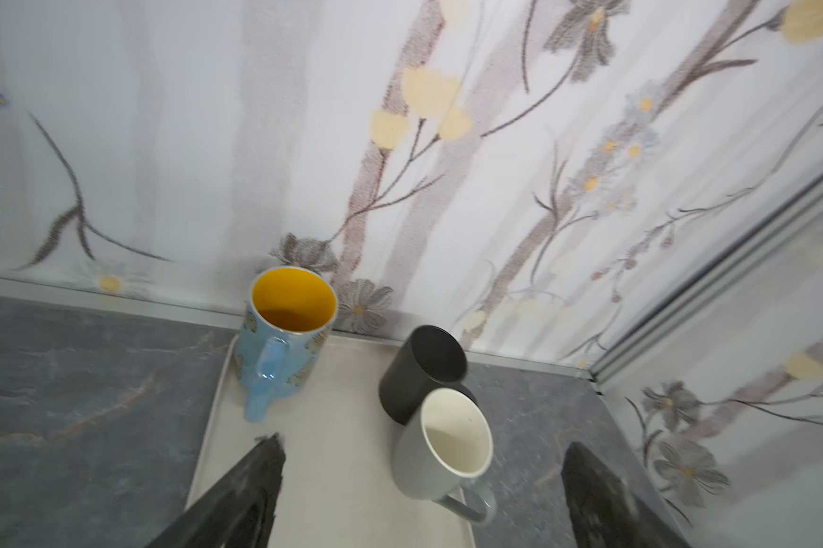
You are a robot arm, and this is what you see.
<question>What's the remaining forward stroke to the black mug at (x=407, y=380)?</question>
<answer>Still 213 millimeters.</answer>
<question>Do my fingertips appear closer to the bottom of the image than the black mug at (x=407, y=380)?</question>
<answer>Yes.</answer>
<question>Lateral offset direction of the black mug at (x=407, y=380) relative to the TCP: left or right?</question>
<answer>From what I can see, left.</answer>
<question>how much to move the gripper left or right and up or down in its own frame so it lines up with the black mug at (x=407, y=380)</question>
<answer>It's 14 millimeters left and 178 millimeters down in the gripper's frame.</answer>
